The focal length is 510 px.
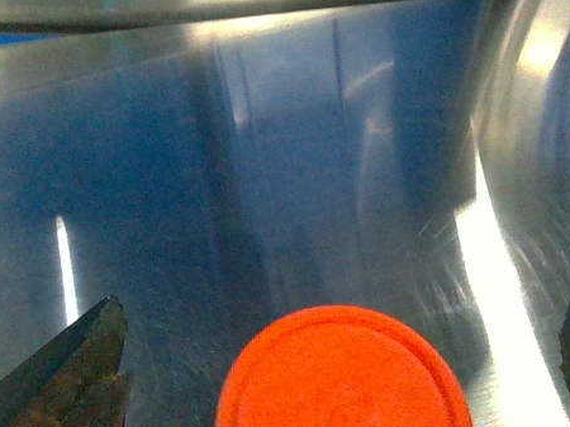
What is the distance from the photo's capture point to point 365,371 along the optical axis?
9.0 centimetres

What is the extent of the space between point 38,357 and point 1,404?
11 millimetres

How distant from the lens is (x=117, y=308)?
9.5cm

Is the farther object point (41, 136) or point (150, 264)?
point (41, 136)

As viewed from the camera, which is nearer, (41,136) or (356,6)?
(41,136)

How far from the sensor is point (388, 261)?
0.221 metres

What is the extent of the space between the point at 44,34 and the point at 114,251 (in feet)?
0.703

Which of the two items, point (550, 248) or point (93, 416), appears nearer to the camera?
point (93, 416)

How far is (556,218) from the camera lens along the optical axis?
241mm

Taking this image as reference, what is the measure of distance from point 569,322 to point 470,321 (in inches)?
4.39

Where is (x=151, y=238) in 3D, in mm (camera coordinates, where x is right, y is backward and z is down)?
(-59, -227, 11)

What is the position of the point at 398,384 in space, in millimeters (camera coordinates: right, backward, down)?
(20, -89, 30)

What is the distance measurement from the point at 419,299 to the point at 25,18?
0.313 m

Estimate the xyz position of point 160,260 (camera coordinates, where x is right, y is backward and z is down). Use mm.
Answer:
(-53, -219, 20)

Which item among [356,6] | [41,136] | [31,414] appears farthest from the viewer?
[356,6]

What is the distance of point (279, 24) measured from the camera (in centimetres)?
35.5

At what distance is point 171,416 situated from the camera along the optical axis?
0.564ft

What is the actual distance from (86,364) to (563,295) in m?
0.196

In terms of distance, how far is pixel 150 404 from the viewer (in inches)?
6.87

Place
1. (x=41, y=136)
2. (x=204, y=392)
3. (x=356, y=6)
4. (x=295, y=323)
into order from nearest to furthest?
(x=295, y=323) < (x=204, y=392) < (x=41, y=136) < (x=356, y=6)

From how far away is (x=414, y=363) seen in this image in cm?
9.1

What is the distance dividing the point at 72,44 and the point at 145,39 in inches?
1.75

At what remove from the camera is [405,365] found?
9.0cm
